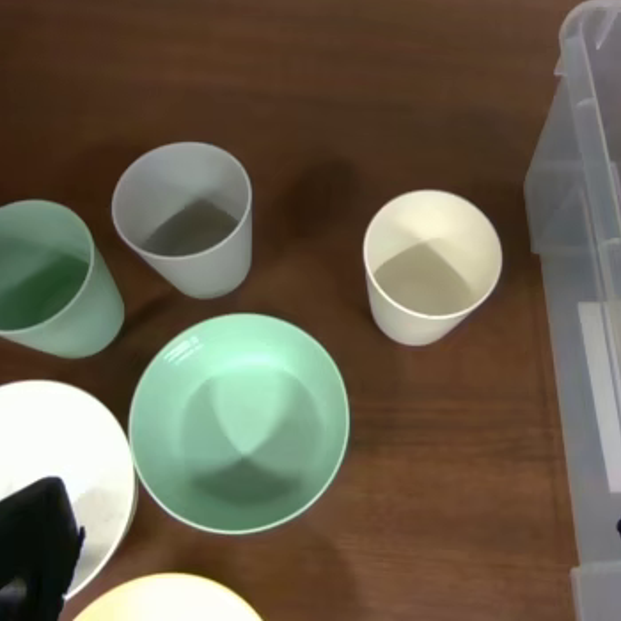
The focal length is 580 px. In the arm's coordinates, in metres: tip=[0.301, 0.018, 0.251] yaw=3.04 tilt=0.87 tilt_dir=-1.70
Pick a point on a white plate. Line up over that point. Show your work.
White plate: at (32, 432)
Going straight down, the gripper lands at: (340, 541)
Error right in the picture ≈ -0.180 m
Error up in the picture ≈ 0.056 m
Picture right, in the arm's axes = (cos(yaw), sin(yaw)) = (cos(3.04), sin(3.04)) = (-0.995, 0.101)
Picture up, in the arm's axes = (-sin(yaw), cos(yaw)) = (-0.101, -0.995)
Move = error right · picture right + error up · picture up = -0.180 · (-0.995, 0.101) + 0.056 · (-0.101, -0.995) = (0.173, -0.074) m
Goal = tip + move = (0.301, 0.018) + (0.173, -0.074) = (0.474, -0.056) m
Length of the move = √(0.173² + (-0.074)²) = 0.188 m
Lined up to begin with (within 0.02 m)? 0.188 ≥ 0.02, so no
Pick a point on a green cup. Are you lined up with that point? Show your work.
Green cup: at (32, 291)
Going straight down, the gripper lands at: (340, 541)
Error right in the picture ≈ -0.198 m
Error up in the picture ≈ 0.144 m
Picture right, in the arm's axes = (cos(yaw), sin(yaw)) = (cos(3.04), sin(3.04)) = (-0.995, 0.101)
Picture up, in the arm's axes = (-sin(yaw), cos(yaw)) = (-0.101, -0.995)
Move = error right · picture right + error up · picture up = -0.198 · (-0.995, 0.101) + 0.144 · (-0.101, -0.995) = (0.182, -0.163) m
Goal = tip + move = (0.301, 0.018) + (0.182, -0.163) = (0.483, -0.145) m
Length of the move = √(0.182² + (-0.163)²) = 0.244 m
Lined up (within 0.02 m)? 0.244 ≥ 0.02, so no
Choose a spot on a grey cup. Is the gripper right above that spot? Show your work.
Grey cup: at (183, 192)
Going straight down, the gripper lands at: (340, 541)
Error right in the picture ≈ -0.104 m
Error up in the picture ≈ 0.204 m
Picture right, in the arm's axes = (cos(yaw), sin(yaw)) = (cos(3.04), sin(3.04)) = (-0.995, 0.101)
Picture up, in the arm's axes = (-sin(yaw), cos(yaw)) = (-0.101, -0.995)
Move = error right · picture right + error up · picture up = -0.104 · (-0.995, 0.101) + 0.204 · (-0.101, -0.995) = (0.083, -0.213) m
Goal = tip + move = (0.301, 0.018) + (0.083, -0.213) = (0.384, -0.195) m
Length of the move = √(0.083² + (-0.213)²) = 0.229 m
Lined up (within 0.02 m)? 0.229 ≥ 0.02, so no
